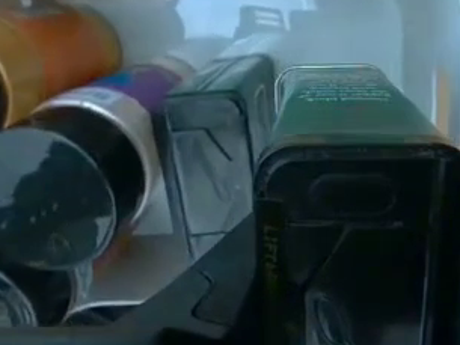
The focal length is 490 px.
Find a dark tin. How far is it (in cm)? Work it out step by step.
Position in the image: (362, 180)
Edge pixels: (259, 225), (459, 250)
Size in the image = √((459 - 259)² + (250 - 225)²) = 202 px
True size ≈ 3.0 cm
Distance = focal length · true size / size in the image = 490 · 3.0 / 202 = 7.3 cm
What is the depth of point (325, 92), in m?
0.105
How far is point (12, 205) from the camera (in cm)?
13.5
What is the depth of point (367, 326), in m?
0.076
